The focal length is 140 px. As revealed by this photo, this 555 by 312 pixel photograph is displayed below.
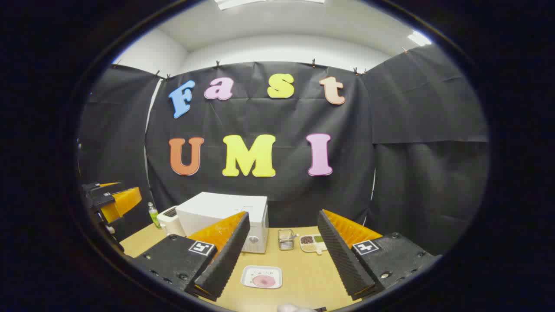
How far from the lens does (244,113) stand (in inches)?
34.64

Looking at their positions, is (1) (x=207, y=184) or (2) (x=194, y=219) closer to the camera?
(2) (x=194, y=219)

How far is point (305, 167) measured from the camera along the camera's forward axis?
0.901 m

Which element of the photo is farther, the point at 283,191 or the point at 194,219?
the point at 283,191

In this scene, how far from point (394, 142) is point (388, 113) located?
0.244 meters

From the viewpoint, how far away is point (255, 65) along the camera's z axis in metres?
0.846

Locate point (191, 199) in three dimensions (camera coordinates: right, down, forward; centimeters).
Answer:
(-47.5, 24.7, 61.6)

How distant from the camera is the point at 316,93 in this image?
89.0cm

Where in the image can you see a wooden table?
[299,268]

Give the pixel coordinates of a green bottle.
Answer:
(153, 214)

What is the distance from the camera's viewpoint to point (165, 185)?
824 mm

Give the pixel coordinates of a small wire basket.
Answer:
[285,239]

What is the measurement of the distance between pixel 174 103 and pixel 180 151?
17.58 inches

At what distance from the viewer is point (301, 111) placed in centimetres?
89.4

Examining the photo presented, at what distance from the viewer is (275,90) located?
878 millimetres

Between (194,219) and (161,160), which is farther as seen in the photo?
(161,160)

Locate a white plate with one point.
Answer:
[262, 276]

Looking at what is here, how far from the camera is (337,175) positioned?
902 mm

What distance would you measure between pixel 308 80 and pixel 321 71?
0.182 meters

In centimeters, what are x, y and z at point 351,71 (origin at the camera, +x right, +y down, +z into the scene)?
(66.0, -90.4, 87.3)

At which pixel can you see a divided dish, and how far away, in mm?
[312, 242], 583 mm

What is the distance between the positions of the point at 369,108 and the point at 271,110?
790 mm
